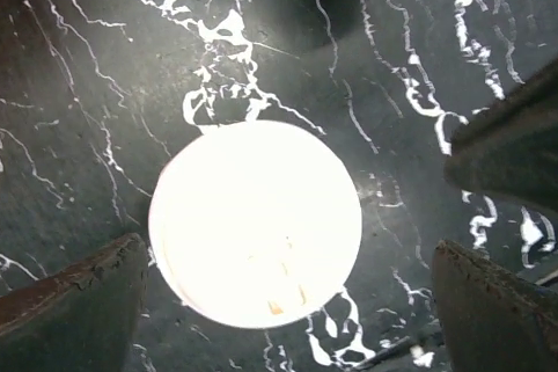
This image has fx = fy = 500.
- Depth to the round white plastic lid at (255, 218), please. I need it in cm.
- 20.3cm.
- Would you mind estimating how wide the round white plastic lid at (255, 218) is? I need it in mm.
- 85mm.
